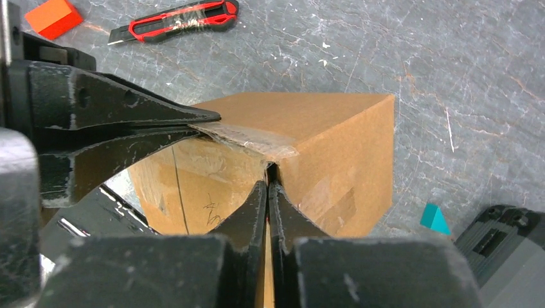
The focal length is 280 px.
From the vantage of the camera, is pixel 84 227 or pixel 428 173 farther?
pixel 428 173

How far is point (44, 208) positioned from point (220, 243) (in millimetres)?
106

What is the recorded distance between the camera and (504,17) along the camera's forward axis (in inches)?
16.80

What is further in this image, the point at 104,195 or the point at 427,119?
the point at 427,119

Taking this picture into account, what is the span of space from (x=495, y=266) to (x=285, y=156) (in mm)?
371

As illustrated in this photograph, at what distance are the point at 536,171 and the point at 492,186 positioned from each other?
79 mm

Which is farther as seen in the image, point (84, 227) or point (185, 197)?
point (84, 227)

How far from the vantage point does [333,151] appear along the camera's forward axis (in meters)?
0.173

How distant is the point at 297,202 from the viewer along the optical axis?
154mm

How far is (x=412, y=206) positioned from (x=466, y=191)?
91mm

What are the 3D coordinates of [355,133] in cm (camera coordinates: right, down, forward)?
(5.8, -1.5, 19.2)

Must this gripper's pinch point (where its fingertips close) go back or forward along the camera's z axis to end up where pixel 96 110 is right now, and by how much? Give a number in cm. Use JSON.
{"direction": "back", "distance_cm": 3.8}

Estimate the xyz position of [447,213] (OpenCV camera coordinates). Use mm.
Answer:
(274, 92, 428)

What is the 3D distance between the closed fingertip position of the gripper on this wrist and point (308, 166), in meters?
0.026

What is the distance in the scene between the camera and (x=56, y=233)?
0.367m

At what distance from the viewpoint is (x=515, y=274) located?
0.333 m

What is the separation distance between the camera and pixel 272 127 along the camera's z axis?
0.185m

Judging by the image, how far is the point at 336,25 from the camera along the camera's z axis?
400 mm

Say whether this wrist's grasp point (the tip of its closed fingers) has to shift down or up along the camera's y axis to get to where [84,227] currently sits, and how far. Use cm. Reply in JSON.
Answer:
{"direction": "down", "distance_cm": 8.2}

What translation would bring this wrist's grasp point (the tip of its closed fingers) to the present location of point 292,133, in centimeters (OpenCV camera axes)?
(1.4, -3.0, 1.8)

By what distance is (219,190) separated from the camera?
0.180 metres

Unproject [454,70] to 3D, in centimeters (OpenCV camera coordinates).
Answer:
(28.0, -12.9, 42.1)

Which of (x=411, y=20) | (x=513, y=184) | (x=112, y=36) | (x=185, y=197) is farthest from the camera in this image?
(x=513, y=184)

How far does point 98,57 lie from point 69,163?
34.1 cm

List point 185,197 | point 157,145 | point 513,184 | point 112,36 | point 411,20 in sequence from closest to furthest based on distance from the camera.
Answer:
point 157,145, point 185,197, point 112,36, point 411,20, point 513,184

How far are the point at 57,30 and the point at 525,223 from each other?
0.650 meters

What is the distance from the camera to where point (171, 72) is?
0.380 m
